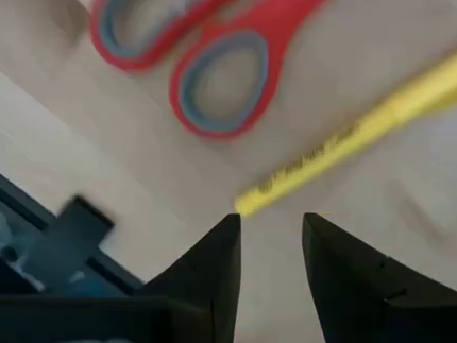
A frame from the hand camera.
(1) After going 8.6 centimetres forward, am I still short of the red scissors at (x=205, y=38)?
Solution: No
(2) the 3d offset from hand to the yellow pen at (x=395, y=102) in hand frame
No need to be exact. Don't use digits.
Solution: Right five centimetres, up three centimetres, forward four centimetres
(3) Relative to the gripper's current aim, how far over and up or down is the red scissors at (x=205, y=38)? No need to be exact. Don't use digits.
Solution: Left two centimetres, up six centimetres
